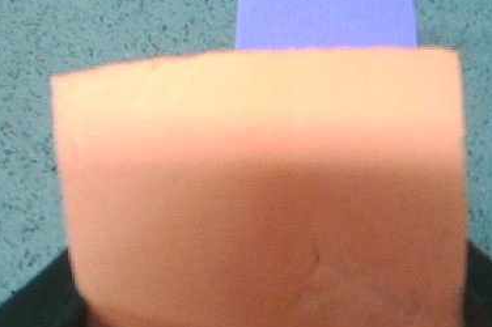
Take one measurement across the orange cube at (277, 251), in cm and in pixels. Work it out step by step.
Actual span ≈ 5.3 cm
Edge pixels: (69, 255), (466, 248)
Span in pixels = sqrt((466 - 69)^2 + (255 - 248)^2) = 397 px
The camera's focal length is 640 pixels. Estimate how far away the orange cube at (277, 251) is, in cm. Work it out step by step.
Depth = focal length * actual span / span in pixels = 640 * 5.3 / 397 = 8.5 cm
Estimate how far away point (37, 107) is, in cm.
27.2
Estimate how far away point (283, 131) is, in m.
0.084
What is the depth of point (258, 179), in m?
0.084
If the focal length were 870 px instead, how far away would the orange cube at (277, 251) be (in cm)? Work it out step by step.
Depth = focal length * actual span / span in pixels = 870 * 5.3 / 397 = 11.6 cm
